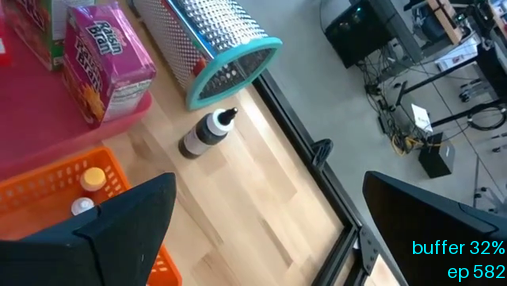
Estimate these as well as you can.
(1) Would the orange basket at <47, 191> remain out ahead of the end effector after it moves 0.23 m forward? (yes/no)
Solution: No.
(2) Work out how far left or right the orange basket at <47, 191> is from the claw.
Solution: 0.204 m to the left.
